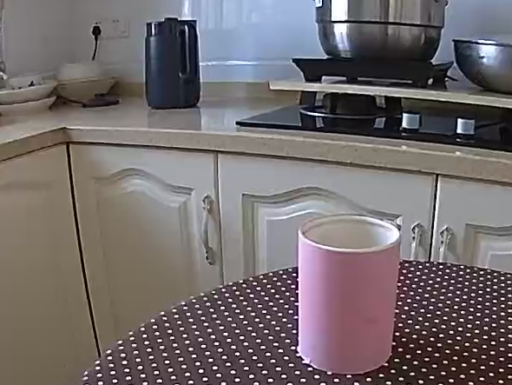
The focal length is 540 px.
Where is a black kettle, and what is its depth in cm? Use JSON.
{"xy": [171, 43], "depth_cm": 123.8}
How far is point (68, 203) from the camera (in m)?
1.157
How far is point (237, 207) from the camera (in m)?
1.011
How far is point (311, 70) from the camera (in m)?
1.024
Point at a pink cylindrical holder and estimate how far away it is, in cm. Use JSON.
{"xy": [349, 258], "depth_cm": 39.5}
